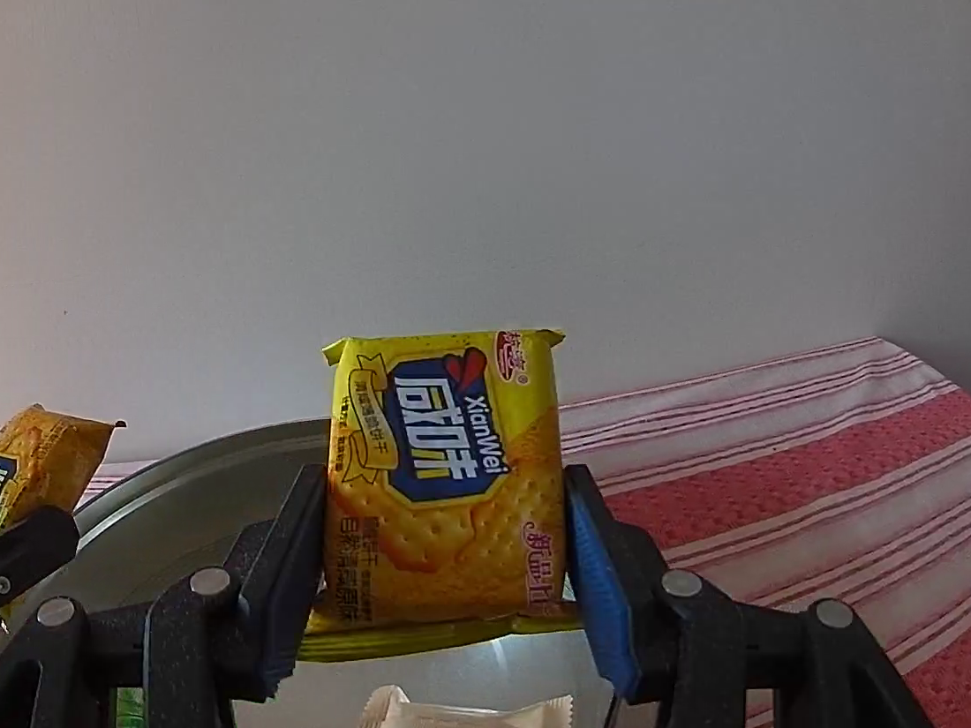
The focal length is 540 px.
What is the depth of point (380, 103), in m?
0.32
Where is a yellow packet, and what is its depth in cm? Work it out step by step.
Pixel: (442, 523)
Edge pixels: (328, 479), (560, 476)
Span in the image = √((560 − 328)² + (479 − 476)²) = 232 px
Real span ≈ 4.7 cm
Distance from the camera = focal length × real span ÷ span in the image = 540 × 4.7 ÷ 232 = 10.9 cm
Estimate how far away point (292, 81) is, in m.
0.31
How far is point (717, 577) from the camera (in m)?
0.21
